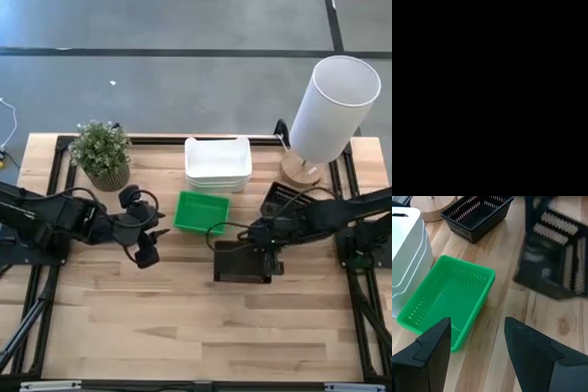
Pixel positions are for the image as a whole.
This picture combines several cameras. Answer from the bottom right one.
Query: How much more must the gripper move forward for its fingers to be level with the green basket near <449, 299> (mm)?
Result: 252 millimetres
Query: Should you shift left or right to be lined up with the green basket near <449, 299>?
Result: left
